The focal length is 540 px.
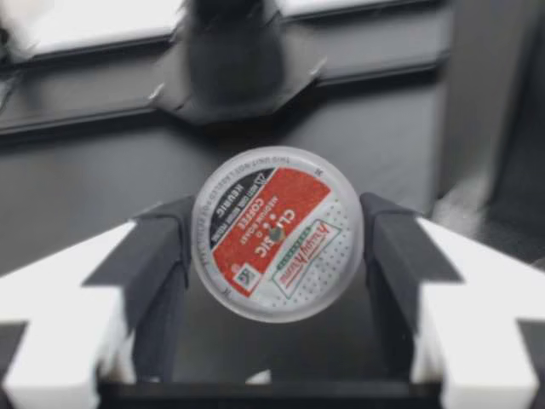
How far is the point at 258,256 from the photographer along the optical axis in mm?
117

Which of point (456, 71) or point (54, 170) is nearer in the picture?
point (456, 71)

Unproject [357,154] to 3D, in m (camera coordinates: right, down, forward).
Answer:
(0.090, -0.060, 0.560)

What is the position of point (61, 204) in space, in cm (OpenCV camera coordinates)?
(-21.5, -0.9, 56.0)

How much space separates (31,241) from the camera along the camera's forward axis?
0.526 m

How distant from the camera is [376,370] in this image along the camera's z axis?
0.400 m

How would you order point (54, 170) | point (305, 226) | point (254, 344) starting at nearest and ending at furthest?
point (305, 226) < point (254, 344) < point (54, 170)

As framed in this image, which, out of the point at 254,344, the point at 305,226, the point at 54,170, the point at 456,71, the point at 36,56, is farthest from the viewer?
the point at 36,56

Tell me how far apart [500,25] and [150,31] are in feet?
1.806

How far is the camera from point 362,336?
0.421 meters

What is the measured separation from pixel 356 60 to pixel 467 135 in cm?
29.4

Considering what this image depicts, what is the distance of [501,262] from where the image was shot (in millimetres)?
79

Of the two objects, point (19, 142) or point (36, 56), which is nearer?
point (19, 142)

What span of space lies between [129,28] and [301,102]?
32.2 cm

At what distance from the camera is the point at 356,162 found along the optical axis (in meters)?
0.552

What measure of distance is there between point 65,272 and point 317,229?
5.5cm

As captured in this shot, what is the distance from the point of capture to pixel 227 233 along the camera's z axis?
0.118 meters

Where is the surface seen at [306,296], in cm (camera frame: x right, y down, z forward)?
(0.8, 1.8, 11.7)

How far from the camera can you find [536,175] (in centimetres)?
39.1

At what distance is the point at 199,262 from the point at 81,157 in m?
0.534

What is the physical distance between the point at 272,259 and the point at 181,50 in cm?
52.1

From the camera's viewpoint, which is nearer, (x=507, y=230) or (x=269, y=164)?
(x=269, y=164)

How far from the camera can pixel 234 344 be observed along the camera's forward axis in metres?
0.425
